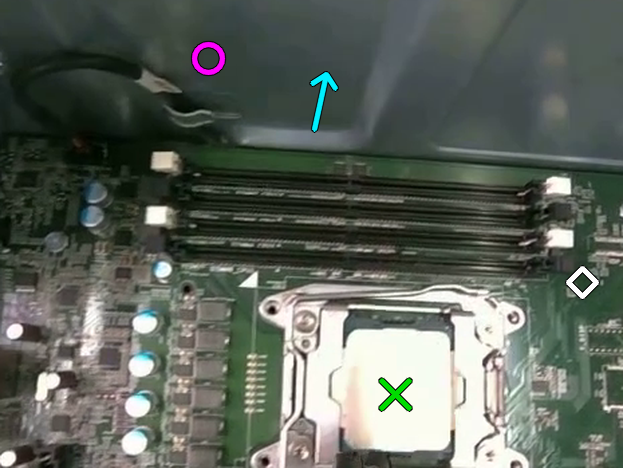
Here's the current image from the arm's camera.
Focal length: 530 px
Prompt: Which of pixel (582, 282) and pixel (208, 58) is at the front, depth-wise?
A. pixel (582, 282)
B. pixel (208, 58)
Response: B

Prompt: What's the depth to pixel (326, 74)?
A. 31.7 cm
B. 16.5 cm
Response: B

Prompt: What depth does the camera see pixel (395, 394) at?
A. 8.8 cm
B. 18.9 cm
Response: B

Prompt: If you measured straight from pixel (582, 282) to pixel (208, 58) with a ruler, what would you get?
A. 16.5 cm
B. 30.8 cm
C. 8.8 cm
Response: A

